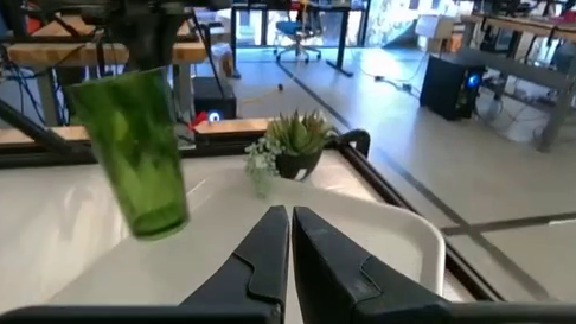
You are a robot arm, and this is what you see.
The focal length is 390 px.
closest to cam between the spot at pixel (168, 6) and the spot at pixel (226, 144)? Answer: spot at pixel (168, 6)
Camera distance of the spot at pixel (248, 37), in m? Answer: 4.65
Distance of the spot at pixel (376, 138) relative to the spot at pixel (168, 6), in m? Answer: 2.71
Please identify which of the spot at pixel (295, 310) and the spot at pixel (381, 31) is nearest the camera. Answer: spot at pixel (295, 310)
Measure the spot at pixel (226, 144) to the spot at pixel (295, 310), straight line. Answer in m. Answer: 0.39
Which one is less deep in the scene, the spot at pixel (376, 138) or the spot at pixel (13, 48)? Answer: spot at pixel (13, 48)
